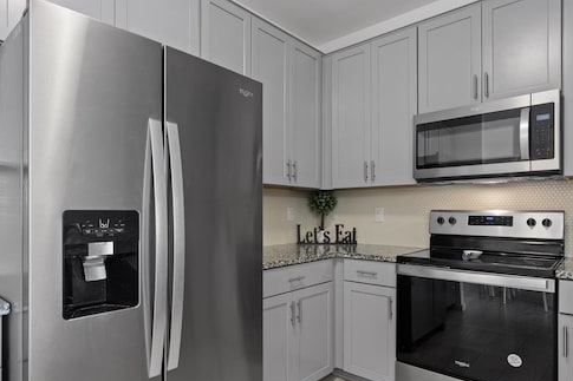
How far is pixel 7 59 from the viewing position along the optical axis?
1.26 metres

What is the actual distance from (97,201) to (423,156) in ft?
6.63

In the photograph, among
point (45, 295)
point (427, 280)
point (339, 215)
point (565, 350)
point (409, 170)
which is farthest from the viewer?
point (339, 215)

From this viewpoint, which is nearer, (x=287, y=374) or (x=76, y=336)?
(x=76, y=336)

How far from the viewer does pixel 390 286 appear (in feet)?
7.71

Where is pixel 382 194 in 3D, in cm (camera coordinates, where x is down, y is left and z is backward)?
(3, -77, -308)

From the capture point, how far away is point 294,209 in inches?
126

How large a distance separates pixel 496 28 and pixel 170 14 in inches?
72.7

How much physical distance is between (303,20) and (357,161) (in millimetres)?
1096

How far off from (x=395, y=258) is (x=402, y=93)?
1.15 m

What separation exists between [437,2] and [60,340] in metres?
2.84

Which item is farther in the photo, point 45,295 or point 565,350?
point 565,350

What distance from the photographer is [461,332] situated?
6.67ft

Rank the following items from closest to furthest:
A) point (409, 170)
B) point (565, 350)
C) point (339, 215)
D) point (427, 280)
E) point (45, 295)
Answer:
point (45, 295), point (565, 350), point (427, 280), point (409, 170), point (339, 215)

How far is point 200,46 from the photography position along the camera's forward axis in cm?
215

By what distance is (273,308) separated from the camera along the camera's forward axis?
6.94 feet

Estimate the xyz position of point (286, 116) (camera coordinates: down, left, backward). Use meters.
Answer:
(-0.52, 0.00, -2.73)

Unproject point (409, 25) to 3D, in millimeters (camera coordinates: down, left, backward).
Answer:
(-1110, -828, -2648)

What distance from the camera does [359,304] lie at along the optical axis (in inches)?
98.2

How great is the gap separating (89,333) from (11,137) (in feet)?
2.19

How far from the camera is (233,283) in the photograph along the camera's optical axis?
1.58 metres

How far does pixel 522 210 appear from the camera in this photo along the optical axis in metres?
2.39
